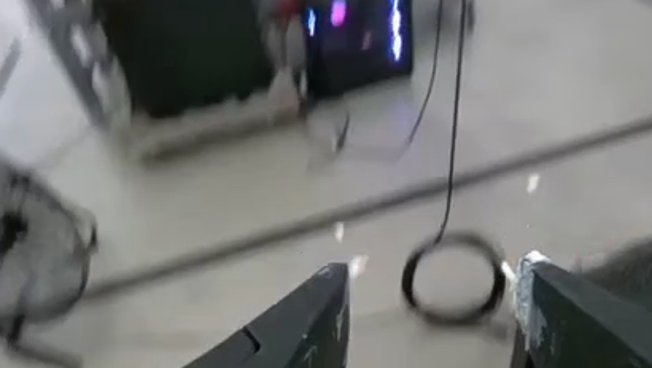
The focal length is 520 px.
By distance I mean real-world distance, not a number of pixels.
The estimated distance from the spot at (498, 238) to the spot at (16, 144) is 2.20 m.
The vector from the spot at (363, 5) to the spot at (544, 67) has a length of 0.93 m.
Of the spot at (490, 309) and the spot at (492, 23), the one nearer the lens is the spot at (490, 309).
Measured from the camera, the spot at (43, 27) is 2.23 m away.
